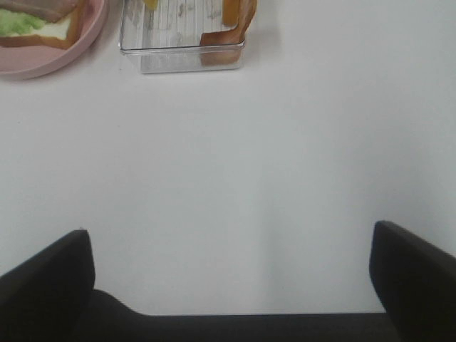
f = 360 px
(1) Estimate how far from the lens the pink plate at (x=21, y=63) is. Use a full sentence.
Solution: The pink plate at (x=21, y=63) appears at a camera distance of 17 inches.
(2) Tell me the end-effector-frame translation to the sandwich at (x=50, y=23). Use a full sentence.
Solution: The three-part move needed to put the fingertips on the sandwich at (x=50, y=23) is 8 inches to the left, 3 inches up and 14 inches forward.
(3) Hey, is the bread slice at (x=59, y=35) within 7.3 inches of your fingertips right now? Write 1 for yes and 0 for no.
Solution: 0
(4) alignment move for the pink plate at (x=21, y=63)? Use a full sentence.
Solution: To face the pink plate at (x=21, y=63) head-on, the hand should translate 9 inches to the left and 1 inch up.
